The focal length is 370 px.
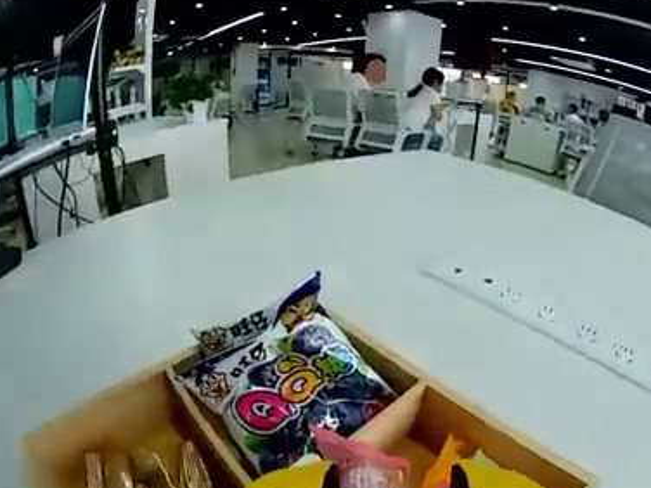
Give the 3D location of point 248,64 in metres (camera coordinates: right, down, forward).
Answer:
(-1.350, -2.925, 5.370)

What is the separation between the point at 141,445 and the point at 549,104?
596.8 cm

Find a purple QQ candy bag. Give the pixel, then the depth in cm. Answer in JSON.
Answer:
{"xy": [291, 381], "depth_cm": 16.4}

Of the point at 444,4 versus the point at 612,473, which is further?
the point at 444,4

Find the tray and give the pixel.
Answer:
(70, 428)

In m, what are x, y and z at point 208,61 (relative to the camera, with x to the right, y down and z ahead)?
(-2.110, -3.160, 5.514)

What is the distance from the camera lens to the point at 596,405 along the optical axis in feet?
0.607

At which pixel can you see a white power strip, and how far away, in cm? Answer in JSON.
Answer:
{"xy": [567, 331], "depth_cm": 26.3}

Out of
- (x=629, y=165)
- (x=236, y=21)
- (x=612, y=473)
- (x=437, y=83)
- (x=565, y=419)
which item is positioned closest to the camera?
(x=612, y=473)

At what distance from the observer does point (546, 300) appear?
12.20 inches

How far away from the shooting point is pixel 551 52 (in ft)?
14.735

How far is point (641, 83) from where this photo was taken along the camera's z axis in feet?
12.469

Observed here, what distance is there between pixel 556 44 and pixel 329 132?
13.945 ft

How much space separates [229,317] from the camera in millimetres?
295

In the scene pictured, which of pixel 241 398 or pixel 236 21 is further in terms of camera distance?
pixel 236 21

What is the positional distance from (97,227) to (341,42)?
19.169 ft

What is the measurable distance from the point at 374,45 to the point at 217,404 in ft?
19.252

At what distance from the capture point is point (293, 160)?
4145mm

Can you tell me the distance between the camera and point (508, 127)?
451.4 centimetres

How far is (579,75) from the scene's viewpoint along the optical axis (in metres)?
4.468
